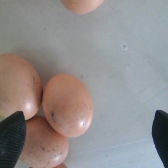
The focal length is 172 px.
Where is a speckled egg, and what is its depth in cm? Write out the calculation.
Pixel: (67, 105)
Opposite edges: (67, 74), (67, 137)
Size in the image = 137 - 74 = 63 px
Physical size ≈ 5.2 cm
Depth = focal length × physical size / size in the image = 172 × 5.2 / 63 = 14.2 cm
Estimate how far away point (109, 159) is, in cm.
20.5
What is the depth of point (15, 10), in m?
0.15
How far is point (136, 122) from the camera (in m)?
0.19
